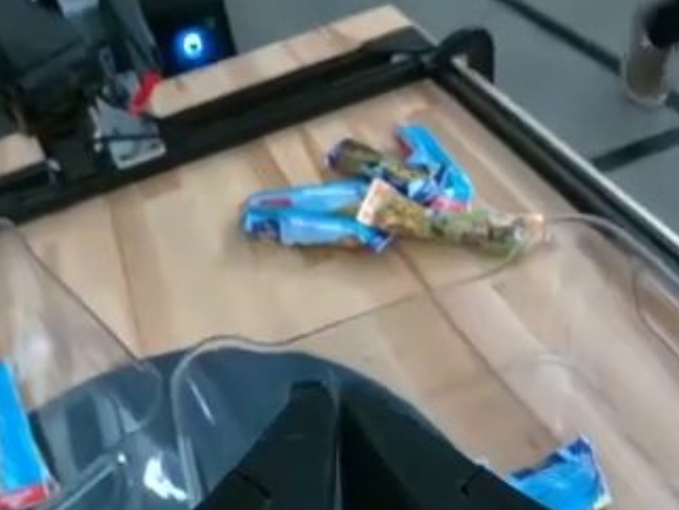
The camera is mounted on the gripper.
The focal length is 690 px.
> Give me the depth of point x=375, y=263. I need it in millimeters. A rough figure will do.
540
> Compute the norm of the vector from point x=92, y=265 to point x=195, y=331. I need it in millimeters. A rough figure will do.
138
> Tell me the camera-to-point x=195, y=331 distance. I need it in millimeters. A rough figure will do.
514
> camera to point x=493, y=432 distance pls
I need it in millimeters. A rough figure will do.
418
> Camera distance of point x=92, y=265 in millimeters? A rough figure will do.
587
